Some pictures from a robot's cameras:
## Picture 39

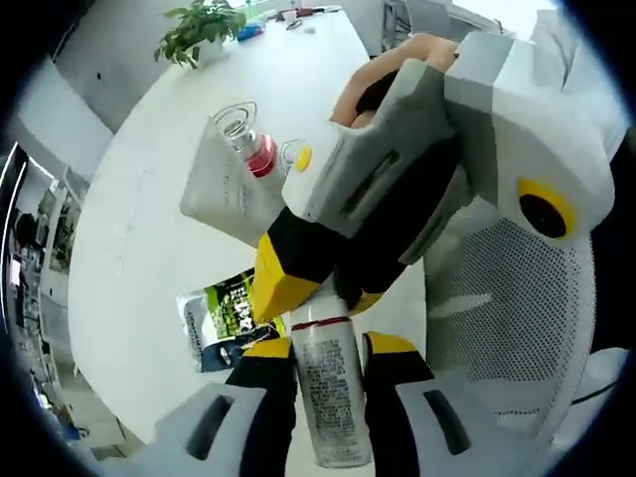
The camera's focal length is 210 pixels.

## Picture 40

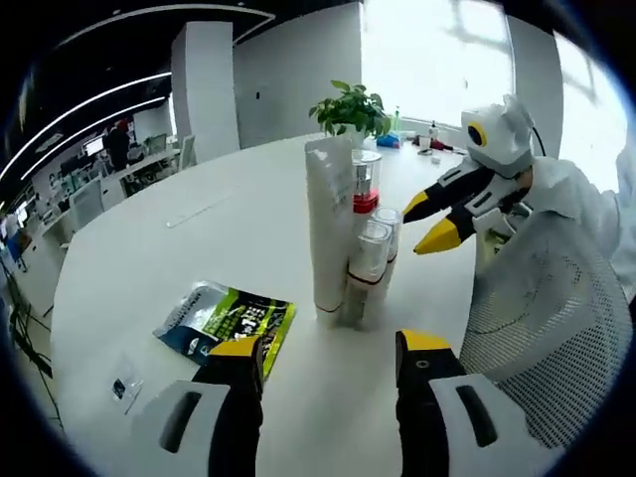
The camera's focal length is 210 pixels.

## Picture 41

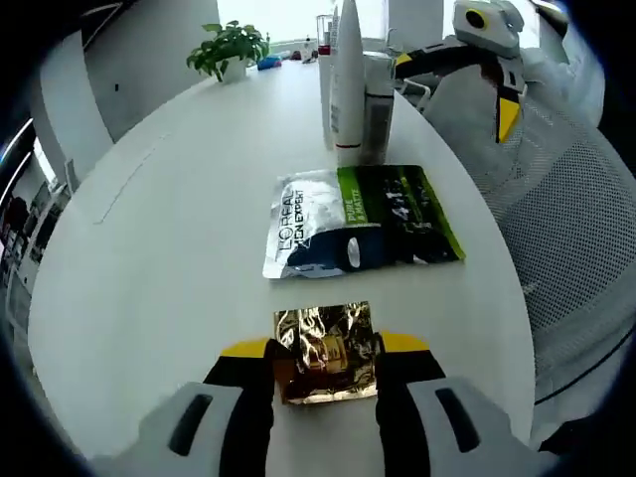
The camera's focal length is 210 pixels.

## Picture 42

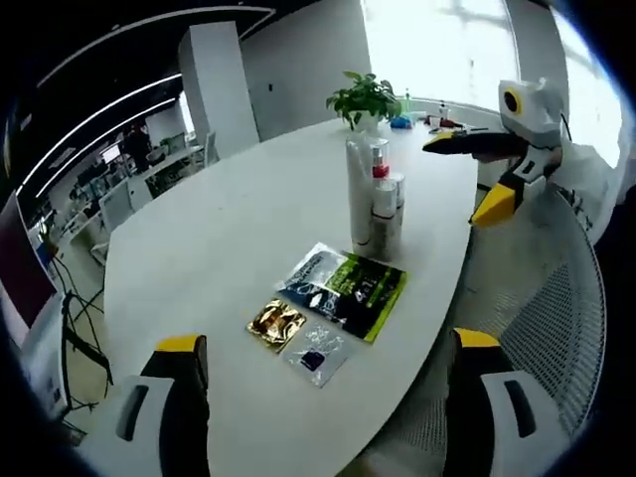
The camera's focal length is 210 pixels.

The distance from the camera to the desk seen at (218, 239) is 427 millimetres.
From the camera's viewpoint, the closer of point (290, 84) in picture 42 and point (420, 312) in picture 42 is point (420, 312) in picture 42.
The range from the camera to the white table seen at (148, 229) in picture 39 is 310 millimetres.
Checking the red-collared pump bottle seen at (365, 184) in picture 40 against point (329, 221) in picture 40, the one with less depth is point (329, 221) in picture 40.
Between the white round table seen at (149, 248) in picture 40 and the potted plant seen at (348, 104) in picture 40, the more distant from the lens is the potted plant.
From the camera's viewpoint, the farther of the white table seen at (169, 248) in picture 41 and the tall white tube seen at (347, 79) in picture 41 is the white table.
